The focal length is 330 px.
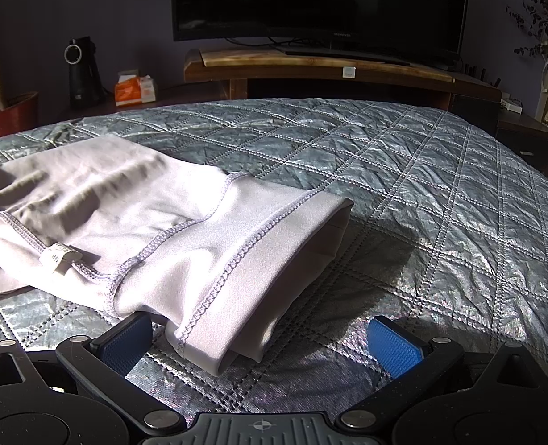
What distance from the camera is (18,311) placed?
142 millimetres

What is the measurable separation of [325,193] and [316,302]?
5.5 cm

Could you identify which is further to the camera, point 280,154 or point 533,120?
point 533,120

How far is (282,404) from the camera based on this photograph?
0.387 ft

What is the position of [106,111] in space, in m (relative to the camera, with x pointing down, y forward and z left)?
(-0.341, 0.875, 0.497)

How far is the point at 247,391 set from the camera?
0.402 ft

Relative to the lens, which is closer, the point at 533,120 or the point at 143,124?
the point at 143,124

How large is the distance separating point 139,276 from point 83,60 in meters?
1.045

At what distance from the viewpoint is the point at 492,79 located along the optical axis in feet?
4.387

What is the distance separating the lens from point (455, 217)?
0.234 metres

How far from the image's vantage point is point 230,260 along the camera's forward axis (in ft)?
0.424

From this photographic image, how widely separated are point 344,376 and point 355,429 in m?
0.085

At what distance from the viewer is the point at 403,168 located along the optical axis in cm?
29.7

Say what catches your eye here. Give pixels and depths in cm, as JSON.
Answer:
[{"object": "long wooden stand", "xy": [321, 67], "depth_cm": 85.8}]

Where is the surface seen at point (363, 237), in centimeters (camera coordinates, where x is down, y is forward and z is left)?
(0.9, 20.6, -5.7)

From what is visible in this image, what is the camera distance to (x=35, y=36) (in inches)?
34.41

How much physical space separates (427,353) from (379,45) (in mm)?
1152
